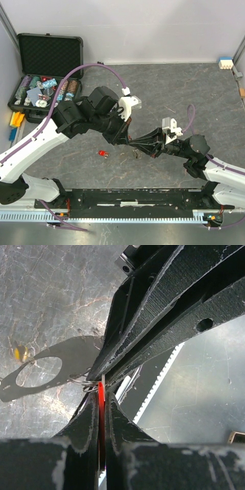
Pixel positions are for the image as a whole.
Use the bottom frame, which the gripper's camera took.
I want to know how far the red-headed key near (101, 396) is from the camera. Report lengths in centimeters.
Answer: ~12.4 centimetres
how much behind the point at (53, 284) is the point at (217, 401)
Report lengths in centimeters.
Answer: ~19.1 centimetres
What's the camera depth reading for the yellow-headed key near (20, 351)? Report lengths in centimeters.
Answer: ~36.1 centimetres
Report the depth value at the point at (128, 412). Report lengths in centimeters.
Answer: ~46.1 centimetres
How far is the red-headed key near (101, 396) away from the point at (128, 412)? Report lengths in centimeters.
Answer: ~34.6 centimetres
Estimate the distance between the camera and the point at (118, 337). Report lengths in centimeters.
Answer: ~14.5 centimetres
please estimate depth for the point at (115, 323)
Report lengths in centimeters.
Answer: ~16.6 centimetres
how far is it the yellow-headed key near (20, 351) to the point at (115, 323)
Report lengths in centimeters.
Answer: ~25.7 centimetres
